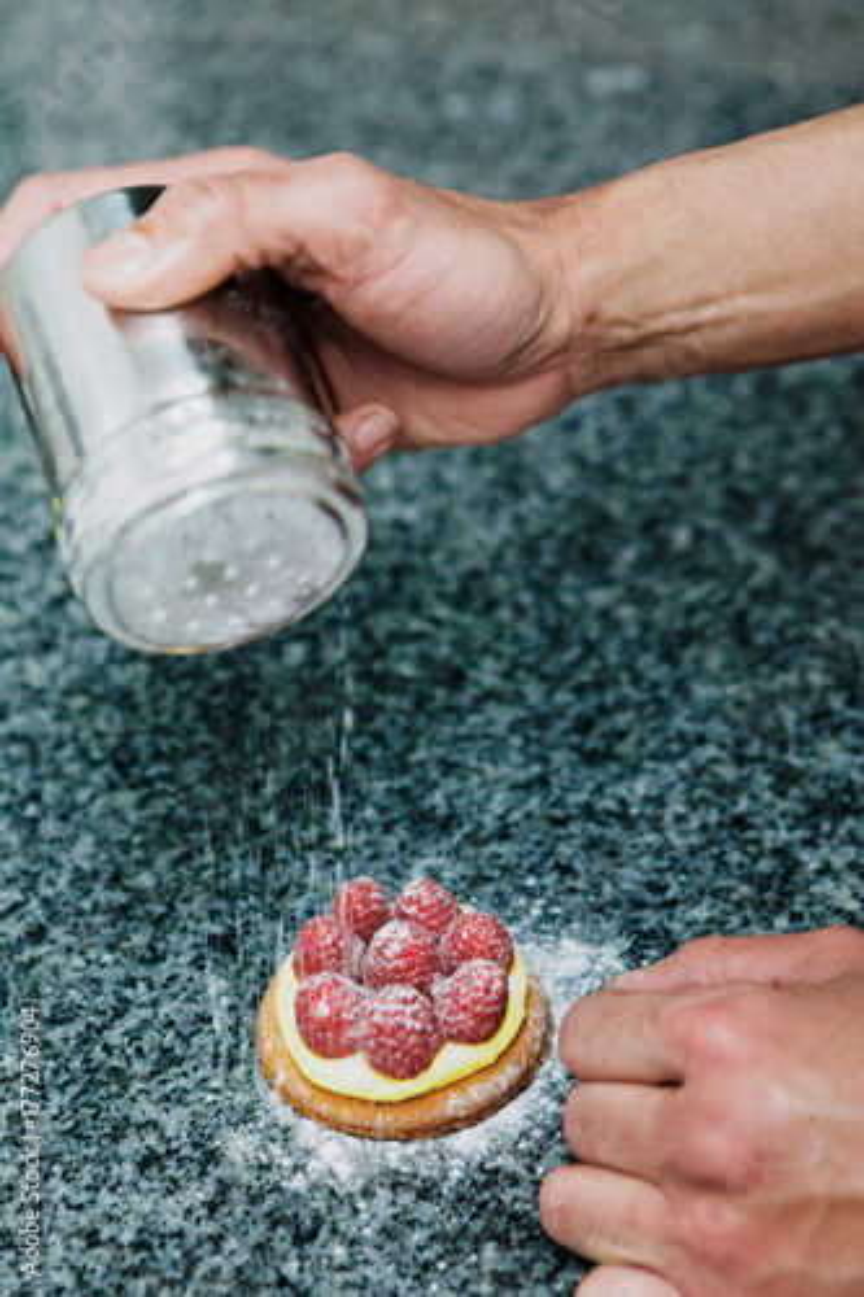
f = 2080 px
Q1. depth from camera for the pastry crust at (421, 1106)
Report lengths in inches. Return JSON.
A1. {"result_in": 21.9}

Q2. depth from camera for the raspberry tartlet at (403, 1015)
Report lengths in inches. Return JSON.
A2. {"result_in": 21.9}

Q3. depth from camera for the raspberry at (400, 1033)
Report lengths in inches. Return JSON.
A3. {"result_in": 21.8}

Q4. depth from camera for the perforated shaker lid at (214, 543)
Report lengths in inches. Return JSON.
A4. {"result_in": 19.8}

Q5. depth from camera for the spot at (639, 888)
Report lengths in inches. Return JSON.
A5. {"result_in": 24.5}

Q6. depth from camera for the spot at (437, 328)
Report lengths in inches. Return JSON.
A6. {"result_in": 25.0}

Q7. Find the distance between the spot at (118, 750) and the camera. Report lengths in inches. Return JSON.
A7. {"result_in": 26.9}

